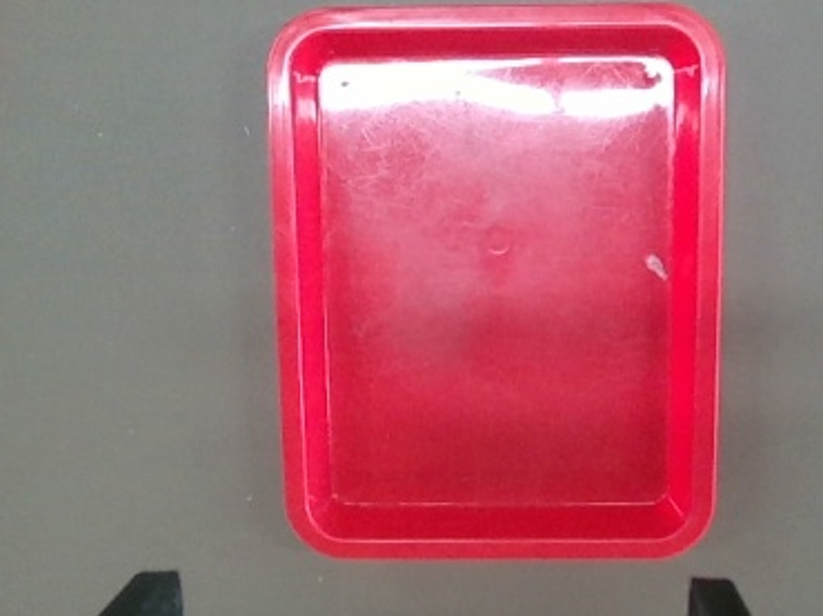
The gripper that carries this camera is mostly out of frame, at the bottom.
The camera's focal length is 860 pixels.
[request] The tray located at (497, 305): offset from the fingertips, in the hand frame?
[reply] 0.5 inches right, then 0.1 inches up, then 15.1 inches forward
